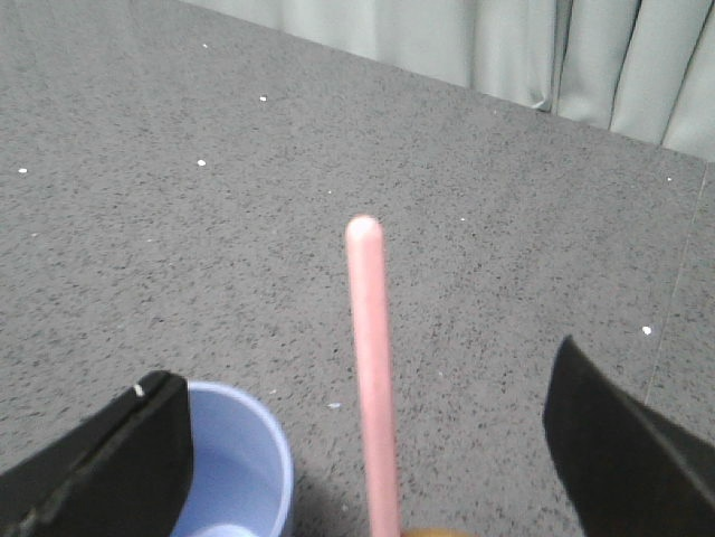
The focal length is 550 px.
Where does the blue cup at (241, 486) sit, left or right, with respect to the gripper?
left
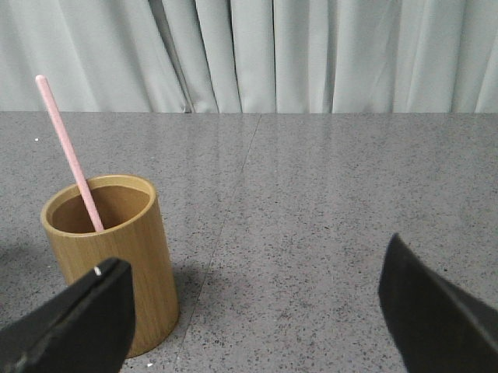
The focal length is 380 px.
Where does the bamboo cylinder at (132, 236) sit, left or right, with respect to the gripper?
left
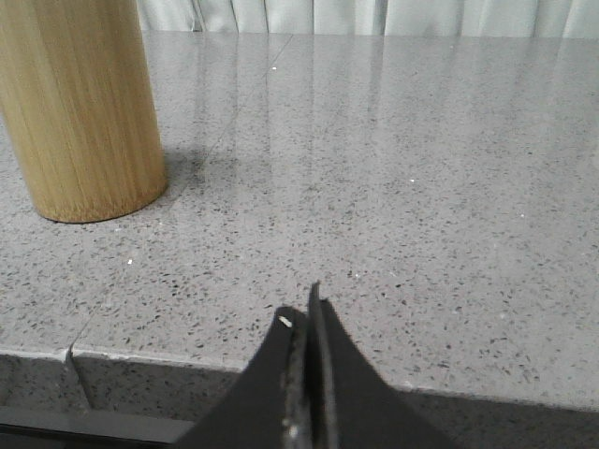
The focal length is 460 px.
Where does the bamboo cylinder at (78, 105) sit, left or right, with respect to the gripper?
left
